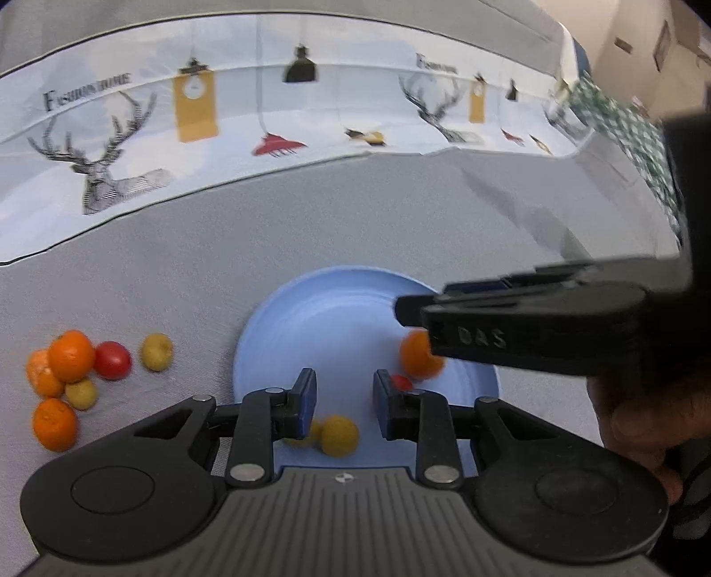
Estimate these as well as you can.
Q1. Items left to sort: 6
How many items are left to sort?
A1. There are 6 items left to sort.

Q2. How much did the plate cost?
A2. Can't tell from the photo.

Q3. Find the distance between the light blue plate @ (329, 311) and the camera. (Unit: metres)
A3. 0.274 m

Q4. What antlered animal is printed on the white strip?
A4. A deer

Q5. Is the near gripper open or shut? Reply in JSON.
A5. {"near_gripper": "open"}

